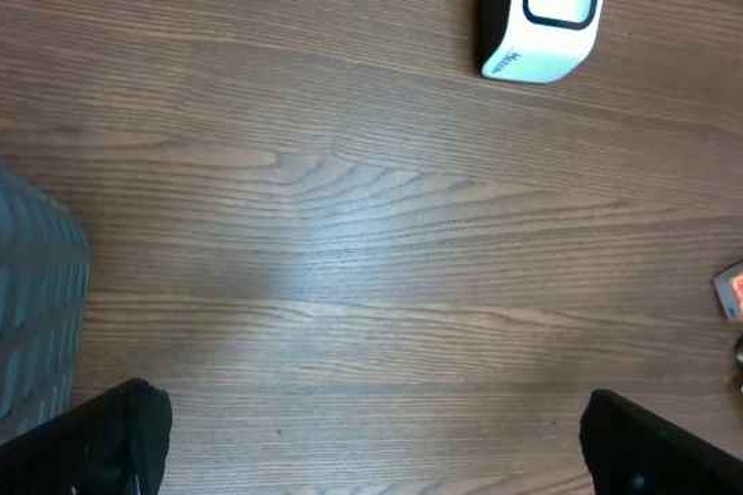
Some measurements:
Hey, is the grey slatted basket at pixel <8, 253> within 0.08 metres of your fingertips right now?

No

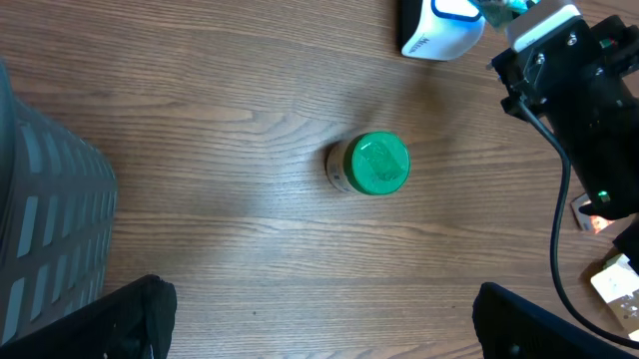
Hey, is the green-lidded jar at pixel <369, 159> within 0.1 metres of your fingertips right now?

No

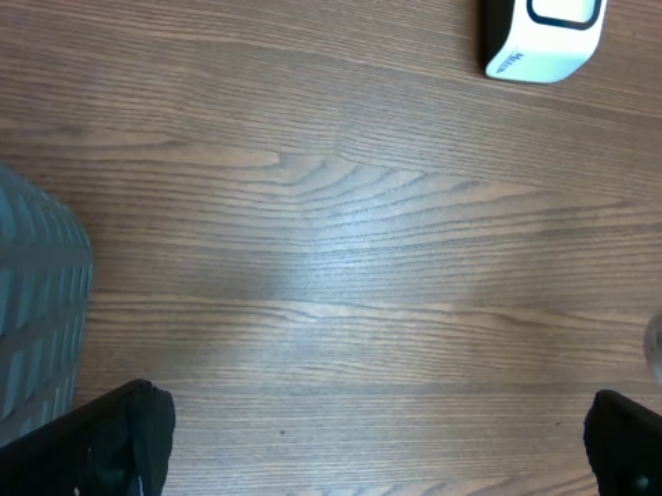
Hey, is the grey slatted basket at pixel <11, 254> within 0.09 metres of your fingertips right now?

No

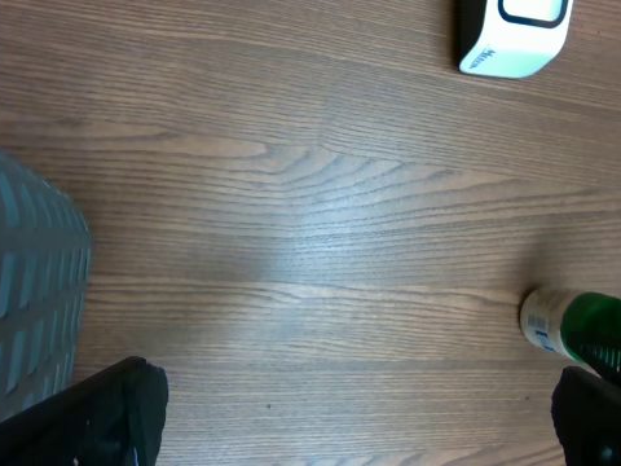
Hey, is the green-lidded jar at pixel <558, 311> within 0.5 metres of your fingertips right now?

Yes

